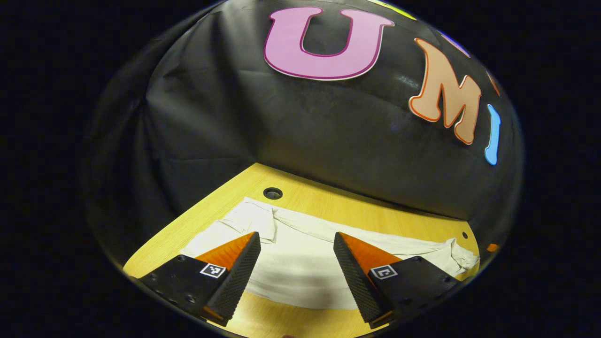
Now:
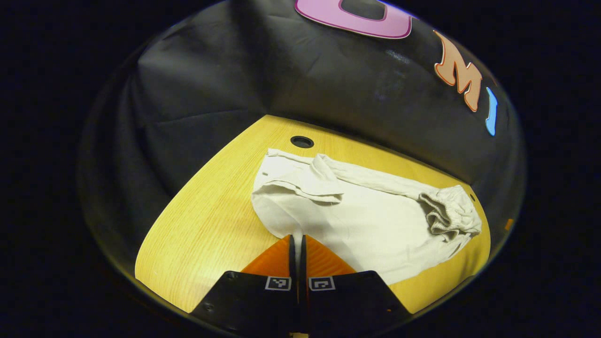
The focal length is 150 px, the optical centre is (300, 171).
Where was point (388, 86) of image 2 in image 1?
[355, 137]
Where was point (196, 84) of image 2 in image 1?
[198, 134]
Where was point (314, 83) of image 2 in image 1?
[287, 140]
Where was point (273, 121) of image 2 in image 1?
[258, 170]
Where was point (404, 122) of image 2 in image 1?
[378, 172]
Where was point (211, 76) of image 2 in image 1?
[209, 128]
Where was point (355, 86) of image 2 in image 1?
[321, 140]
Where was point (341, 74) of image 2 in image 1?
[307, 130]
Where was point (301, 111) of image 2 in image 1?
[279, 163]
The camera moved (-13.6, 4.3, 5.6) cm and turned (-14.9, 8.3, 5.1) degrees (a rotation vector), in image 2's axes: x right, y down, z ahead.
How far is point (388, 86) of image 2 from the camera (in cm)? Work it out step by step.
Same point in image 1: (355, 137)
Lens distortion: too large to triangulate
Estimated depth ≈ 25.0 cm
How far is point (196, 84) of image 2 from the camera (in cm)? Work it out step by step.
Same point in image 1: (198, 134)
Lens distortion: too large to triangulate
Estimated depth ≈ 22.6 cm
